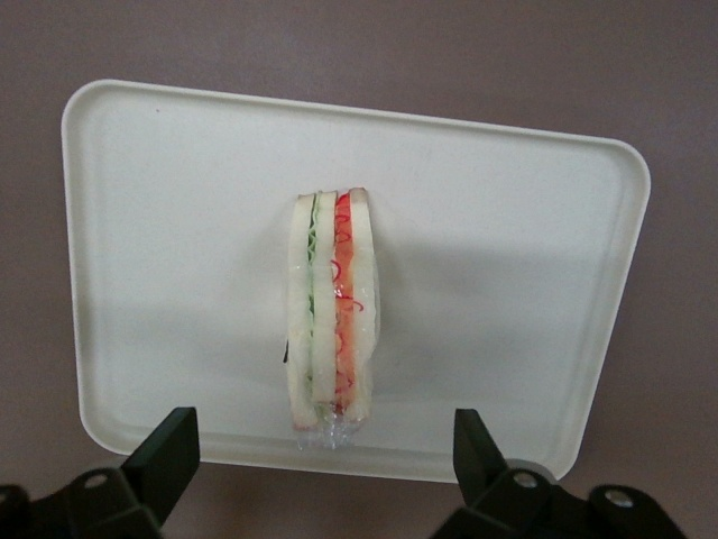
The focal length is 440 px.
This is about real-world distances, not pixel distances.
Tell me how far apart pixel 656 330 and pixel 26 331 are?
1.501ft

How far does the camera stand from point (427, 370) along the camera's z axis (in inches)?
12.66

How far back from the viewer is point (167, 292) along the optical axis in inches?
11.96

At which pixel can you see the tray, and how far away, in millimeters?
(168, 226), 292 millimeters

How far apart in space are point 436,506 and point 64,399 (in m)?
0.30

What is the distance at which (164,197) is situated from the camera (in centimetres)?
28.7

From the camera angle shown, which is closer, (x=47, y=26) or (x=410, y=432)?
(x=47, y=26)

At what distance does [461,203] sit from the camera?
0.29 metres

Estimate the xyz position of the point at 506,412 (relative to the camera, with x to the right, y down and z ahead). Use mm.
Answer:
(110, 105, 331)

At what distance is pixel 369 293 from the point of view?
23.0 cm

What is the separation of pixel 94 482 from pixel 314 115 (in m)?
0.23

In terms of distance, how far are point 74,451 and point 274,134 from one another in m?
0.29

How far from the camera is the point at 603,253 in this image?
0.30 m

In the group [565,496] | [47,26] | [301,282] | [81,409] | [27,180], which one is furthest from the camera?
[81,409]

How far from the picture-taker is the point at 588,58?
0.27 metres

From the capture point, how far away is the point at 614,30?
26.5 cm

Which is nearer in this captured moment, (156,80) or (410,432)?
(156,80)

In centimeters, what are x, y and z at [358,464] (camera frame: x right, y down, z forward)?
(-0.3, 14.9, 34.1)
